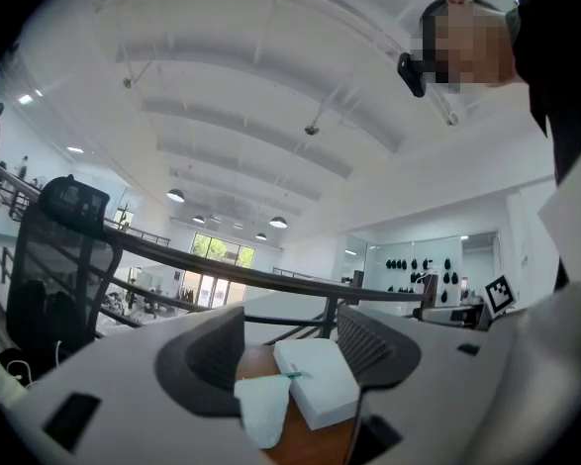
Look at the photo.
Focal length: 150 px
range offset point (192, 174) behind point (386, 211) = 2.28 m.
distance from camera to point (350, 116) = 2.01 m.
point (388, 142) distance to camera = 2.27 m.
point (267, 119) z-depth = 2.63 m.
